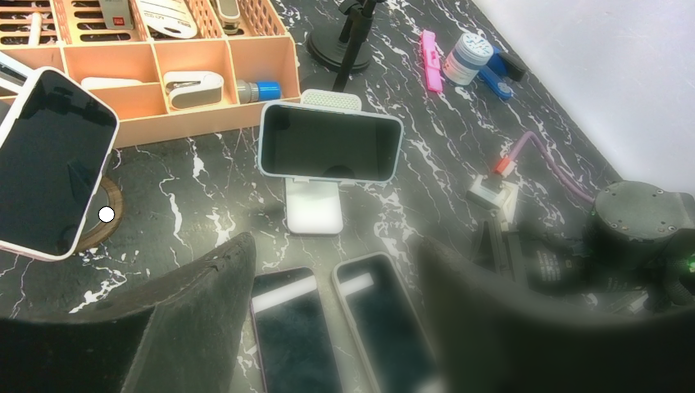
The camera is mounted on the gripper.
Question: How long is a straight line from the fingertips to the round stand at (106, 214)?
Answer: Roughly 30.7 cm.

